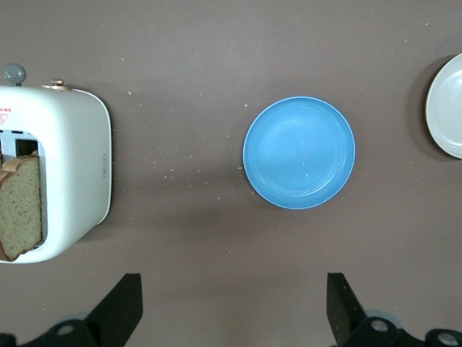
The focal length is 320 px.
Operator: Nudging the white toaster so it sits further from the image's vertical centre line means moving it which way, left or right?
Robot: Left.
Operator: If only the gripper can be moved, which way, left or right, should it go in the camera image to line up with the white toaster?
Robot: Left.
